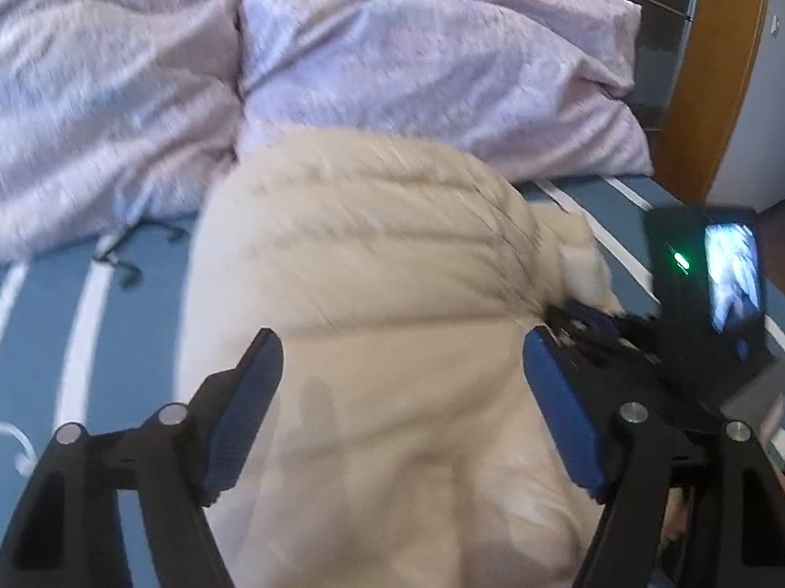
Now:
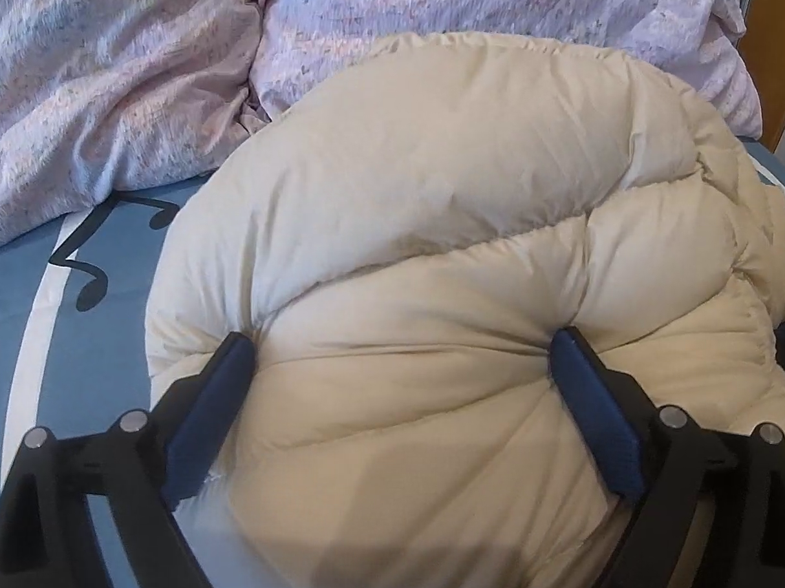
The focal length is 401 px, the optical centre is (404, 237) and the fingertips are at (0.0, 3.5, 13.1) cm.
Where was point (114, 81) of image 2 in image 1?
[146, 146]
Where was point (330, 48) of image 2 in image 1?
[285, 132]
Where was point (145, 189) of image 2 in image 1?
[164, 218]
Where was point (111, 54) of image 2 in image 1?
[142, 126]
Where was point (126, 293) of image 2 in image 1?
[156, 284]
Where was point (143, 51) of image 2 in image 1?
[165, 127]
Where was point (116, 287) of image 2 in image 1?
[149, 279]
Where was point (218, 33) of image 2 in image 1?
[213, 117]
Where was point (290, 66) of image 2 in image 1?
[259, 143]
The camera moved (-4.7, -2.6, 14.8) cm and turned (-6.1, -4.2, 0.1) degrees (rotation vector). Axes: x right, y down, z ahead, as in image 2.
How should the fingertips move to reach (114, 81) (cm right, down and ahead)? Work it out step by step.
In image 1: (146, 146)
Lens distortion: too large to triangulate
Depth ≈ 19.3 cm
Right of the camera ≈ -18.7 cm
Down from the camera ≈ -10.0 cm
Offset = (right, down, depth) - fingertips = (-18.7, -10.0, 19.3) - (0.0, 3.5, 13.1) = (-18.7, -13.5, 6.2) cm
Would closing now pinch that exact spot? no
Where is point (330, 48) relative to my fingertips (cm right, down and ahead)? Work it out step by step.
In image 1: (285, 132)
Lens distortion: too large to triangulate
Depth ≈ 24.2 cm
Right of the camera ≈ -4.9 cm
Down from the camera ≈ -12.5 cm
Offset = (right, down, depth) - fingertips = (-4.9, -12.5, 24.2) - (0.0, 3.5, 13.1) = (-4.9, -16.0, 11.1) cm
Would closing now pinch that exact spot? no
